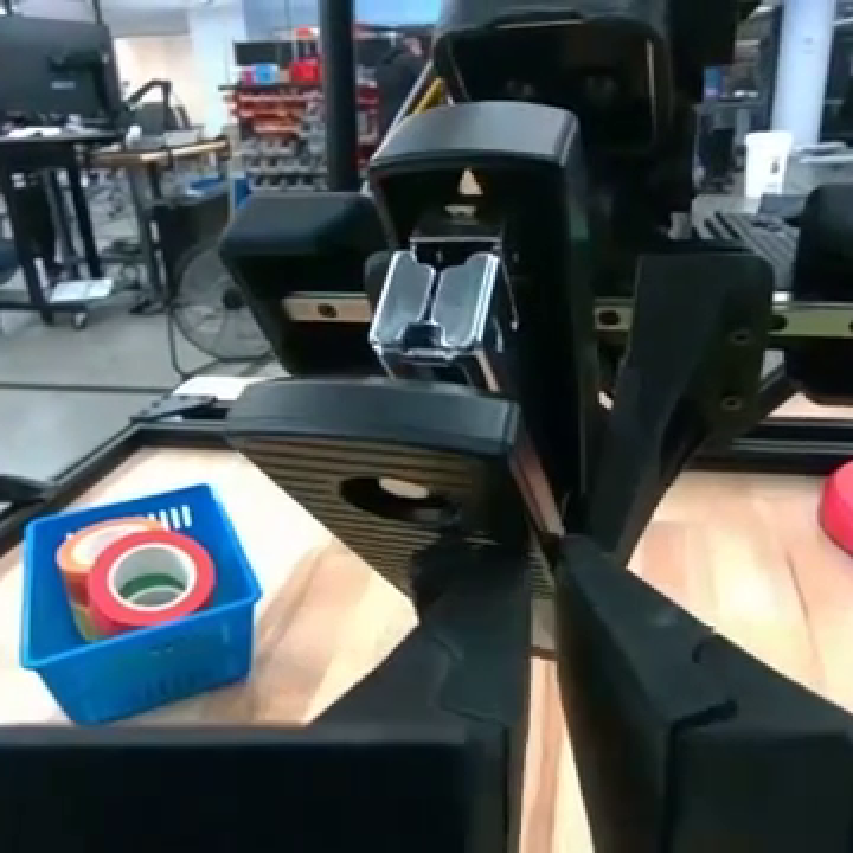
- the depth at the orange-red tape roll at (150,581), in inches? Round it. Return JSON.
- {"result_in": 17}
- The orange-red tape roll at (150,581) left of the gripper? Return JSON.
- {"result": true}
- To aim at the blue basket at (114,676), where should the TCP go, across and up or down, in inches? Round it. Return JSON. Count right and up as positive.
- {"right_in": -8, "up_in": -8}
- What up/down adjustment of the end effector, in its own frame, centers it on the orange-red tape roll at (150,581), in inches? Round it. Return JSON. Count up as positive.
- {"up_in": -7}
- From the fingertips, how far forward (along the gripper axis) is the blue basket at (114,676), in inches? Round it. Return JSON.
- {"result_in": 9}
